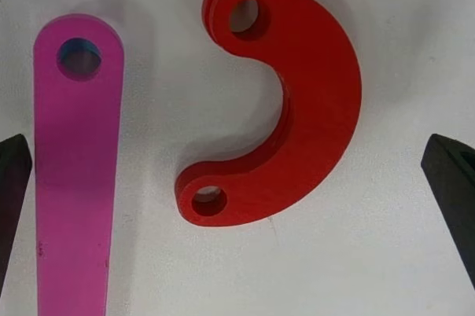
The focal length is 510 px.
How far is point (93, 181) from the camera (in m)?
0.127
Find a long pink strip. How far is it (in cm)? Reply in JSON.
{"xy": [75, 209], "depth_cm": 13.0}
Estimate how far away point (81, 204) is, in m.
0.130
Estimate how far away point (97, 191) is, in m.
0.128
